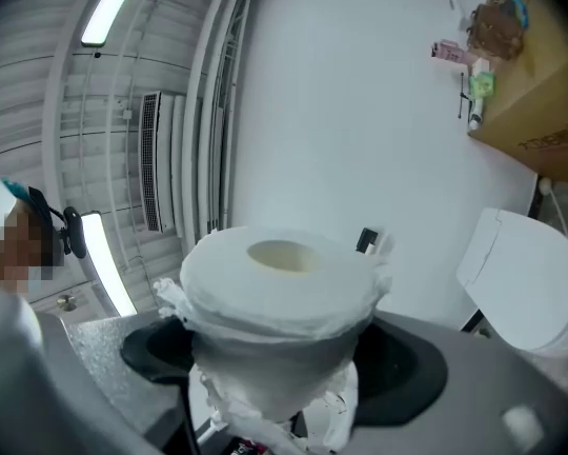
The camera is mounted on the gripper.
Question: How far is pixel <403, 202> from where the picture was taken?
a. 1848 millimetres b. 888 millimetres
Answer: b.

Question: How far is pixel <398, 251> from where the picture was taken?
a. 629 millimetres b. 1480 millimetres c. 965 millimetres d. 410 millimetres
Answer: c.

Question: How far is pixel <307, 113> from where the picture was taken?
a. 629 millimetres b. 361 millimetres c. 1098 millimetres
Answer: c.

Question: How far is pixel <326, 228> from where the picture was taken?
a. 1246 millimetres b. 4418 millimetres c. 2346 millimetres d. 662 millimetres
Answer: a.

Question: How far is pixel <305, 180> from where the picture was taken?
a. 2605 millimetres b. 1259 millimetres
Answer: b.

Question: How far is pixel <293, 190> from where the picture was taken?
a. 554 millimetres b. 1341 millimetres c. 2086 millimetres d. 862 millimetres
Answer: b.

